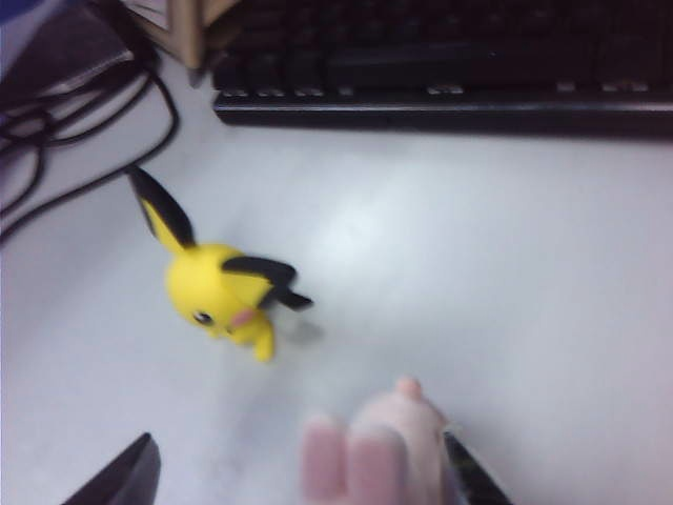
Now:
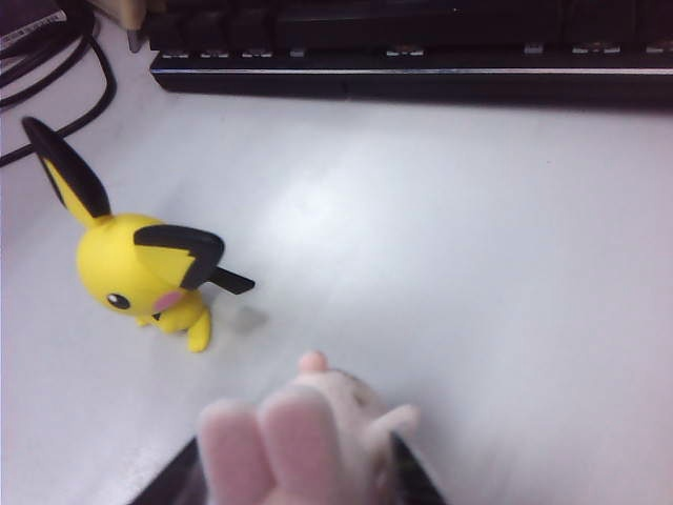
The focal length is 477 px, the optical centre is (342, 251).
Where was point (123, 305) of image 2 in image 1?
[207, 322]
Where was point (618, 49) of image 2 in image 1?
[646, 88]
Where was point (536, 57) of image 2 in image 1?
[569, 94]
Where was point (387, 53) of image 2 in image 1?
[429, 91]
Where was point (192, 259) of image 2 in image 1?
[270, 286]
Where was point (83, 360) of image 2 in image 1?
[165, 367]
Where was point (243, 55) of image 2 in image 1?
[297, 94]
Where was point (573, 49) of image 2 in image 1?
[603, 88]
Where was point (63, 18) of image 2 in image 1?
[131, 57]
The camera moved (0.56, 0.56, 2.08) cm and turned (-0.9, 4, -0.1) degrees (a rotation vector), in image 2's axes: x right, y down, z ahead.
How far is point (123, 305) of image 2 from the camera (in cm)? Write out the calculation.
Match in image 1: (207, 322)
Lens distortion: small
Without the rotation = (207, 322) rotated by (0.9, -4, 0.1) degrees = (170, 316)
Shift in x = 170 − 123 = 47 px
Pixels from centre = 170 − 342 = -172 px
Depth = (focal length × move right − pixels from centre × move ahead) / shift = (477 × 0.56 − (-172) × 2.08) / 47 = (267.12 − (-357.76)) / 47 = 624.88 / 47 = 13.3 cm
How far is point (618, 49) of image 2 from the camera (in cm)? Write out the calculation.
Match in image 1: (646, 88)
Lens distortion: small
Without the rotation = (646, 88) rotated by (0.9, -4, 0.1) degrees = (603, 87)
Shift in y = 87 − 49 = 38 px
Pixels from centre = 87 − 251 = -164 px
Depth = (focal length × move down − pixels from centre × move ahead) / shift = (477 × 0.56 − (-164) × 2.08) / 38 = (267.12 − (-341.12)) / 38 = 608.24 / 38 = 16.0 cm
